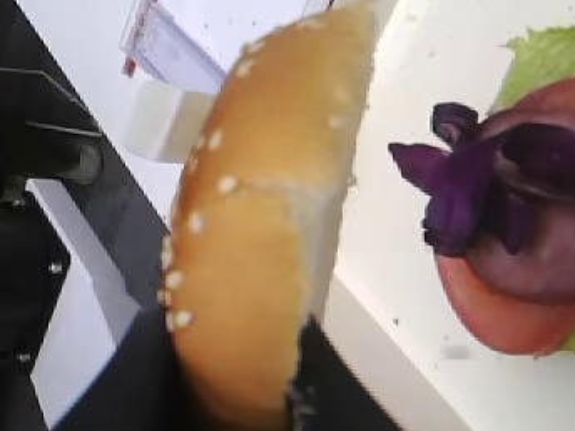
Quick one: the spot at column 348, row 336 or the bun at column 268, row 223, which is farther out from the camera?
the spot at column 348, row 336
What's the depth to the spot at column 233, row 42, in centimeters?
~41.6 cm
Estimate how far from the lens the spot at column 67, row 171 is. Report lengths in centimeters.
~191.4 cm
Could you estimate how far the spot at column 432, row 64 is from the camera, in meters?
~0.311 m
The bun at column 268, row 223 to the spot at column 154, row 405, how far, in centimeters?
~2.4 cm
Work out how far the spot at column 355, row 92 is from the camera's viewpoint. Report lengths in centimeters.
~10.7 cm
